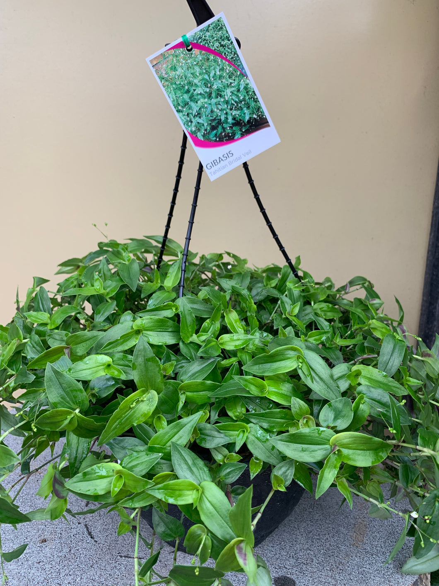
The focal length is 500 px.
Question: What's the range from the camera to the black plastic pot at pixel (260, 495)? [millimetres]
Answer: Approximately 491 mm

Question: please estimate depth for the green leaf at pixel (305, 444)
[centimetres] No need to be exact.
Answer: Approximately 38 cm

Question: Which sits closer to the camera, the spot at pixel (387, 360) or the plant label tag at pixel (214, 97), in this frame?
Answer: The spot at pixel (387, 360)

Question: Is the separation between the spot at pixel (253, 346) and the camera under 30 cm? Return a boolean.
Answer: False

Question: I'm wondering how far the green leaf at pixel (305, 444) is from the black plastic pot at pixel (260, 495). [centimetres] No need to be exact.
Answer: Approximately 14 cm

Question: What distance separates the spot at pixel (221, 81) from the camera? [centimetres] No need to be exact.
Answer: Approximately 54 cm

